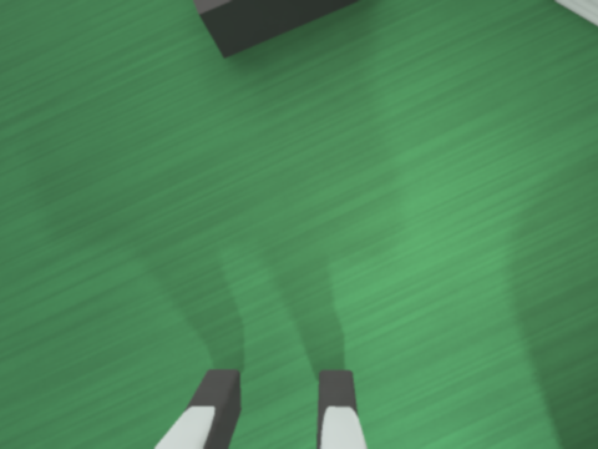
is the camera less than 5 cm away from the point at (55, 359)
Format: JSON Answer: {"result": false}
is the camera less than 5 cm away from the point at (140, 423)
Format: JSON Answer: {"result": false}
is the camera less than 20 cm away from the point at (71, 331)
Format: JSON Answer: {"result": true}
is the camera less than 20 cm away from the point at (254, 71)
Format: JSON Answer: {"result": true}
is the camera less than 30 cm away from the point at (304, 192)
Format: JSON Answer: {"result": true}
is the camera less than 16 cm away from the point at (94, 427)
Format: JSON Answer: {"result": true}
What's the camera depth reading for the point at (206, 97) in cm? Round it. Format: JSON Answer: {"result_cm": 11}
